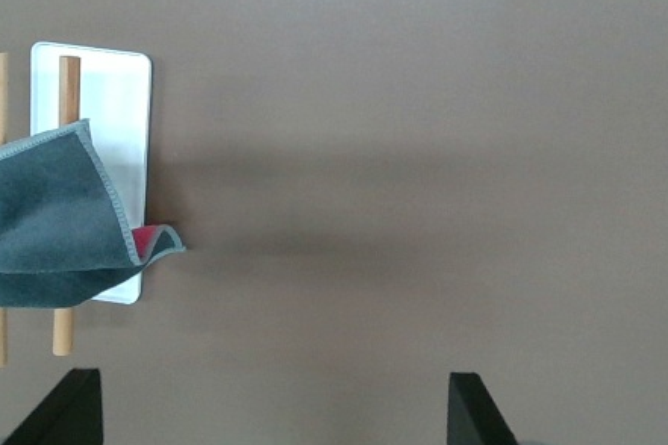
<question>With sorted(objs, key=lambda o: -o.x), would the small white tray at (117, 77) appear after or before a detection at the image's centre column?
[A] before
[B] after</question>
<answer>[B]</answer>
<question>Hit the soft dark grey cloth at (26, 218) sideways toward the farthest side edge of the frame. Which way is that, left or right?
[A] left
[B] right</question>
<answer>[B]</answer>
